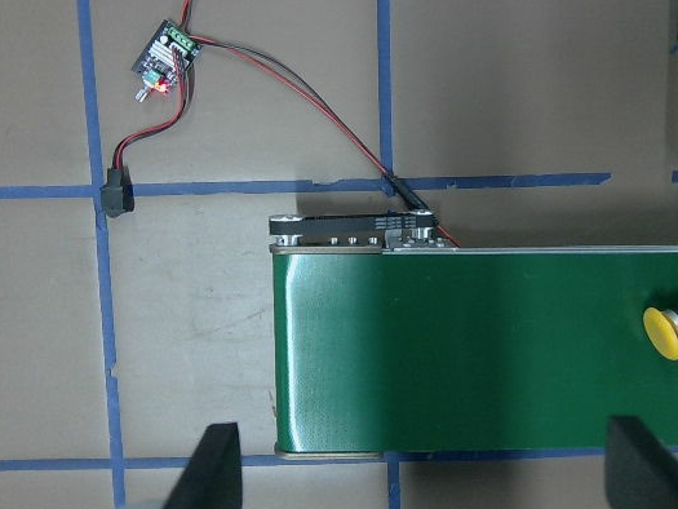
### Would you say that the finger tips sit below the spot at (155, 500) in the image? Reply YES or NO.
NO.

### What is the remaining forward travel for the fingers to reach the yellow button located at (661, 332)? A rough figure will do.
10 inches ahead.

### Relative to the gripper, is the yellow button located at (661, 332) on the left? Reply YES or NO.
NO

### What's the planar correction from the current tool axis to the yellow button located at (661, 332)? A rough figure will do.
Go 8 inches to the right and 2 inches down.

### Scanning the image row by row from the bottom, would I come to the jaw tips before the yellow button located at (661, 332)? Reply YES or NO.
YES.

